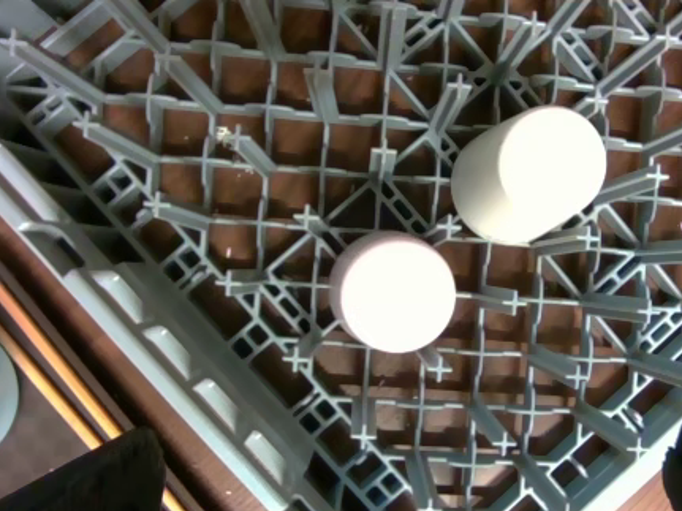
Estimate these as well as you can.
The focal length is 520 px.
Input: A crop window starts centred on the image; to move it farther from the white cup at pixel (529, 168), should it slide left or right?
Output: Left.
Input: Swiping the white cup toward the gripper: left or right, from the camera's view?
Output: Left.
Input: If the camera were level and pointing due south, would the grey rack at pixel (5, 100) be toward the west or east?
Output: East.
